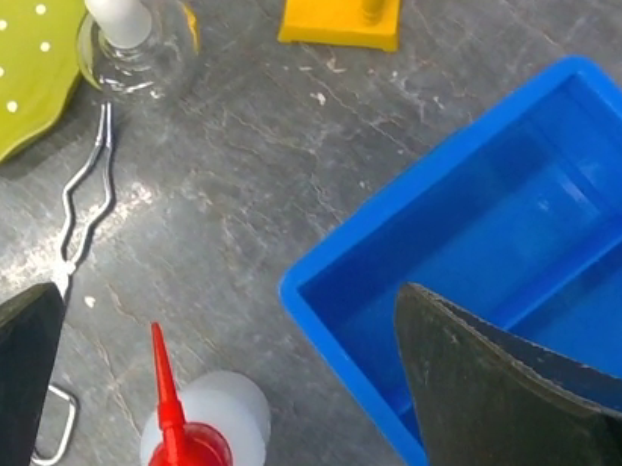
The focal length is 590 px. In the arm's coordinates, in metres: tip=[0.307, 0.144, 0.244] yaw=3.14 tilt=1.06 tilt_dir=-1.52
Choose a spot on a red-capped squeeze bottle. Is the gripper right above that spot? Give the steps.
Red-capped squeeze bottle: pixel (205, 442)
Where the gripper would land: (261, 325)
Offset right in the picture ≈ -0.018 m
Offset up in the picture ≈ -0.050 m
Picture right, in the arm's axes = (cos(yaw), sin(yaw)) = (cos(3.14), sin(3.14)) = (-1.000, 0.002)
Picture up, in the arm's axes = (-sin(yaw), cos(yaw)) = (-0.002, -1.000)
Move = offset right × picture right + offset up × picture up = -0.018 × (-1.000, 0.002) + (-0.050) × (-0.002, -1.000) = (0.018, 0.050) m
Goal = tip + move = (0.307, 0.144) + (0.018, 0.050) = (0.325, 0.194) m
Distance to move = √(0.018² + 0.050²) = 0.053 m
Lined up (within 0.02 m)? 0.053 ≥ 0.02, so no
